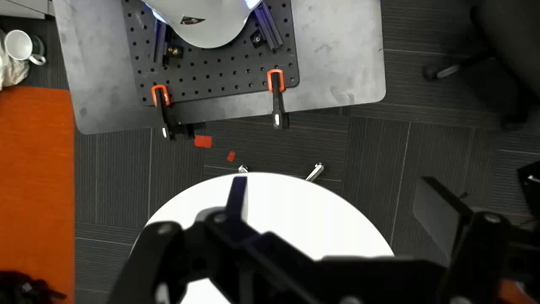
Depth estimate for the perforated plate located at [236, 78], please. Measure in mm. About 602 millimeters from the camera.
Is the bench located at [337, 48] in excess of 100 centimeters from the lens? Nope
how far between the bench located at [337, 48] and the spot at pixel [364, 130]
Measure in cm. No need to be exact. Somewhere around 80 centimeters.
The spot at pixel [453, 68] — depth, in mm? Roughly 1211 millimeters from the viewpoint.
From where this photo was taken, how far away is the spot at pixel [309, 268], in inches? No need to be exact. Estimated at 3 inches.
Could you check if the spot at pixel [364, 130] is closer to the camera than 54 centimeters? Nope
